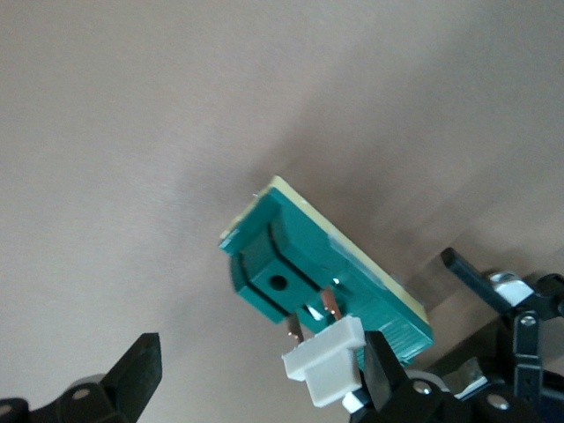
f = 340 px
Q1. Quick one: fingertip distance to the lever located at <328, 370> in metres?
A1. 0.04 m

